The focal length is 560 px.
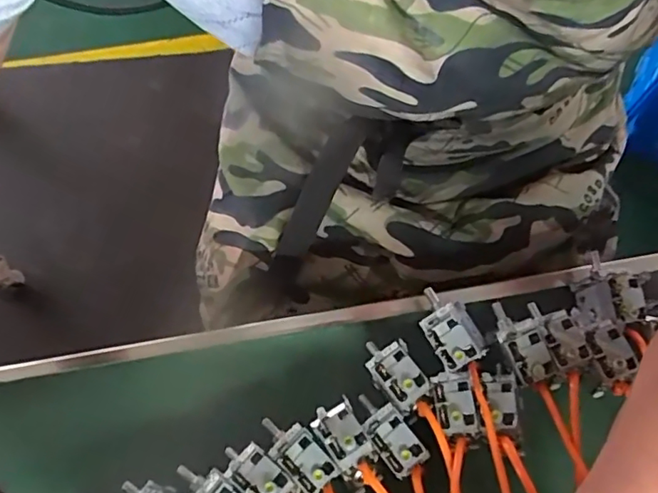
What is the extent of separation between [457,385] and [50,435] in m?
0.270

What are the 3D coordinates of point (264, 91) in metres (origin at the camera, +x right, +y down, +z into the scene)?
(-0.053, -0.129, 0.475)

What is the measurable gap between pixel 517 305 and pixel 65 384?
0.315 metres

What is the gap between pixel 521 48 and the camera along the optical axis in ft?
0.981

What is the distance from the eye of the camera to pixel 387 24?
28.2cm

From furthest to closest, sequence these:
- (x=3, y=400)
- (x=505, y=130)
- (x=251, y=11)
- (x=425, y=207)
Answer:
1. (x=425, y=207)
2. (x=505, y=130)
3. (x=3, y=400)
4. (x=251, y=11)

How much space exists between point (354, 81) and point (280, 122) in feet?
0.523

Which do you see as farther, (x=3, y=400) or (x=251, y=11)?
(x=3, y=400)

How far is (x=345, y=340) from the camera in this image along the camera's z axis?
387mm

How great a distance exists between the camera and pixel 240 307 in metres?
0.498

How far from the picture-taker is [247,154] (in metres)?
0.485

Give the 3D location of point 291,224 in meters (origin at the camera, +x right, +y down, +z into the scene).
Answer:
(-0.029, -0.018, 0.452)

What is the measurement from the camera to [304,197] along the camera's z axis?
1.422ft

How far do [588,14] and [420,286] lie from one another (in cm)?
29.1

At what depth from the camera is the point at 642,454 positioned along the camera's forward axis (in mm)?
236

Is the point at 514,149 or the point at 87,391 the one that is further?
the point at 514,149

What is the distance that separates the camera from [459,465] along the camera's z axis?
0.308 meters

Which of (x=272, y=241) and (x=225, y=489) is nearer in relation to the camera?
(x=225, y=489)

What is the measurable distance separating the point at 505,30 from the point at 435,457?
0.795ft

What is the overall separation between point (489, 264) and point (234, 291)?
22.1cm

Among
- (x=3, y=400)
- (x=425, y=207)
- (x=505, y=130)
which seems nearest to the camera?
(x=3, y=400)

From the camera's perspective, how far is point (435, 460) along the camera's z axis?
0.323m

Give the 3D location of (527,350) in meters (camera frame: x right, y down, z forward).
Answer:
(0.122, 0.064, 0.332)
